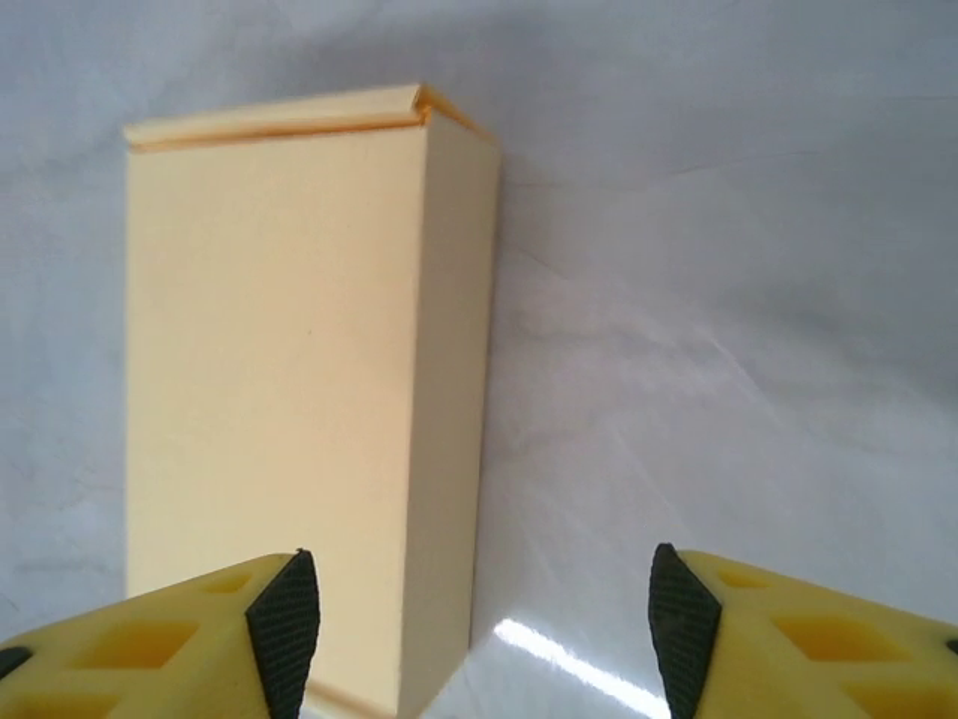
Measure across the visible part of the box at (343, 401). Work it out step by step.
Actual size: about 10.8 cm
Endpoints: (127, 401), (482, 401)
Apparent size = 482 - 127 = 355 px
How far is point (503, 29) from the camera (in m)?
0.164
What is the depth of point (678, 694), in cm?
8.1
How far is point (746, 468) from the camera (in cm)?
14.3
